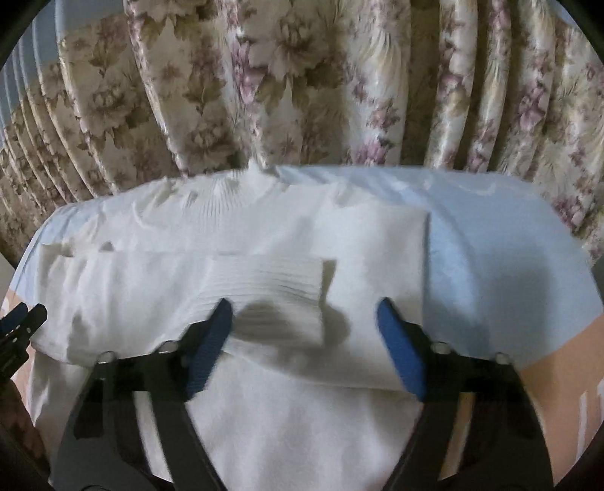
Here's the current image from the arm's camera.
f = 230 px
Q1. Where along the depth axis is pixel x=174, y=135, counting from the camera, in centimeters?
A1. Estimated at 41.6 centimeters.

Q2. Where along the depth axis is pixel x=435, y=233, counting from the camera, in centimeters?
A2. Estimated at 17.8 centimeters.

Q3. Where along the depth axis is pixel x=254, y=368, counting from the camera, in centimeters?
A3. Estimated at 12.3 centimeters.

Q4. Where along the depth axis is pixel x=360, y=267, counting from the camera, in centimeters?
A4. Estimated at 15.3 centimeters.

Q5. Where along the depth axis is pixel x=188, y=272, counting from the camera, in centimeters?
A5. Estimated at 17.2 centimeters.

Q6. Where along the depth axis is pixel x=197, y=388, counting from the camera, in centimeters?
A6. Estimated at 6.6 centimeters.

